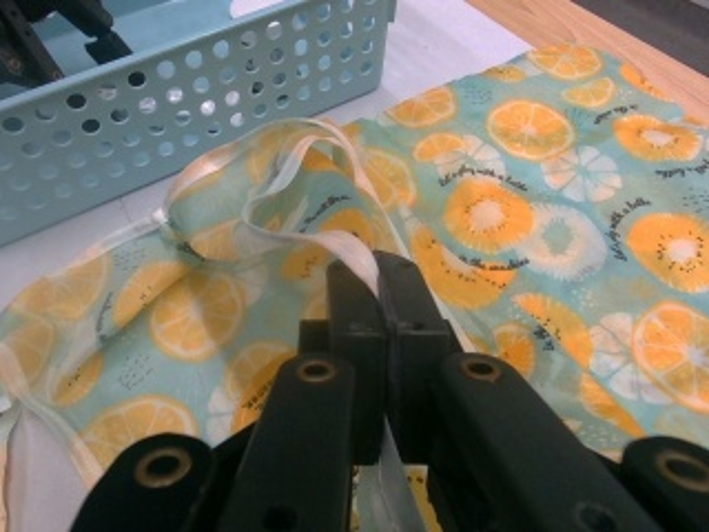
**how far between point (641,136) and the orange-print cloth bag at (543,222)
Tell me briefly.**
About 9.3 centimeters apart.

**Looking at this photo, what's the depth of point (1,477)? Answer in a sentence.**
The camera is 19.0 centimeters from point (1,477).

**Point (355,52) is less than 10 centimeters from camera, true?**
No

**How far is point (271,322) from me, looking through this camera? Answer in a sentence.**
That's 23.0 centimeters.

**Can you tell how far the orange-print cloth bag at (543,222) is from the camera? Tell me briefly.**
Roughly 26.0 centimeters from the viewpoint.

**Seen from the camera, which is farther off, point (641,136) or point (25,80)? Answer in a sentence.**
Point (641,136) sits farther back.

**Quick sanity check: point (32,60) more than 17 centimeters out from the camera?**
Yes

